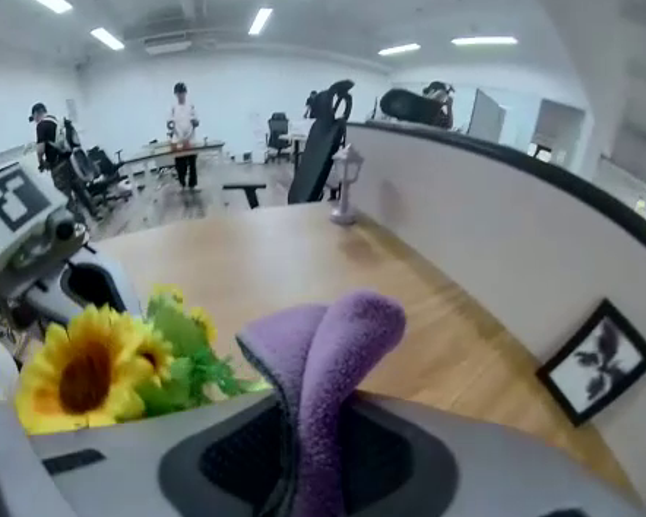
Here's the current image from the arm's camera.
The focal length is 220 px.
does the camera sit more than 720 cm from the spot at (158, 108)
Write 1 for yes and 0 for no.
0

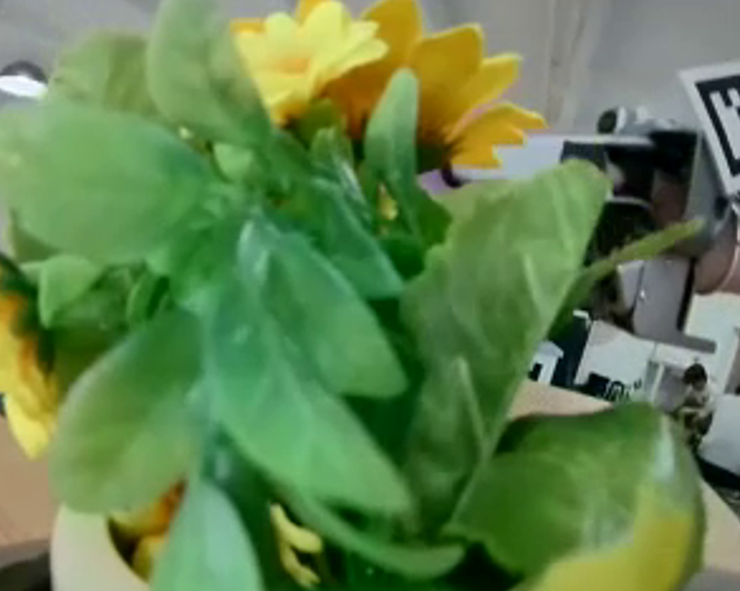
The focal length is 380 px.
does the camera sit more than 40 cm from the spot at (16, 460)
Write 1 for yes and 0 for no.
0

